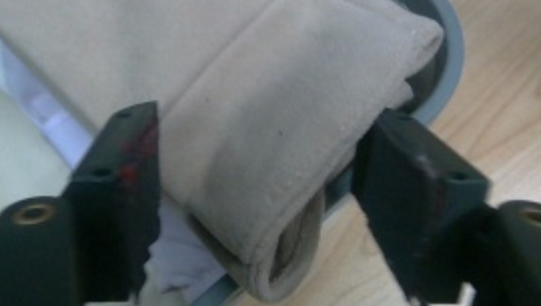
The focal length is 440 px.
Give me the depth of the spot seen at (195, 55). In metres, please. I'd estimate 0.111 m.
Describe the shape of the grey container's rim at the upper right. Curved, like a rounded corner
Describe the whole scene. A folded piece of beige fabric lies in and over the edge of a grey container, with some pale lavender and whitish material to the left. The container sits on a light wood-look surface. Two dark gripper fingers reach in from the left and right sides of the view.
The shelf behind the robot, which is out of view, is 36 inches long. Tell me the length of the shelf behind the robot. The shelf behind the robot is 36 inches long.
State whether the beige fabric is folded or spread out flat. The beige fabric is folded over on itself.
How far is the spot at (271, 159) from where the picture was taken, in metres? That's 0.095 m.
Estimate the real-world distance between the spot seen at (195, 55) and the spot at (133, 271). In metres, please. It's about 0.058 m.
